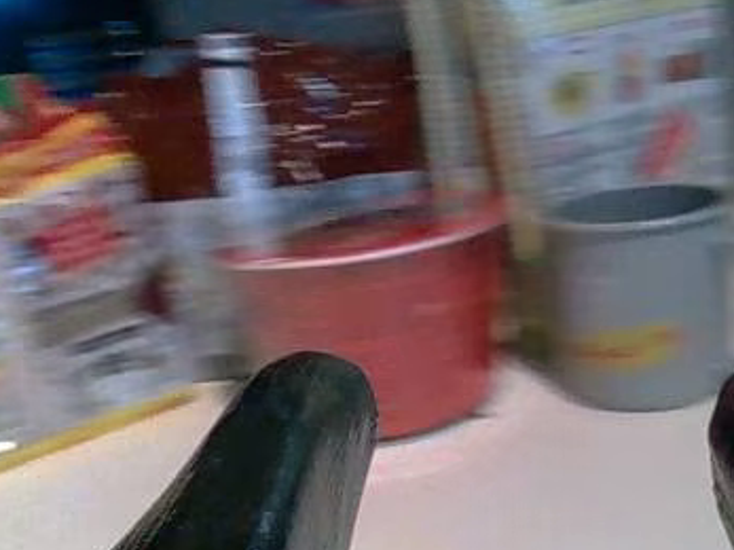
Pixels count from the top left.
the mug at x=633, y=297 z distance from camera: 32.9 cm
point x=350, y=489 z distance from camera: 9.5 cm
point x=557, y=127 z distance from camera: 38.9 cm
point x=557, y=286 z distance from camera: 35.5 cm
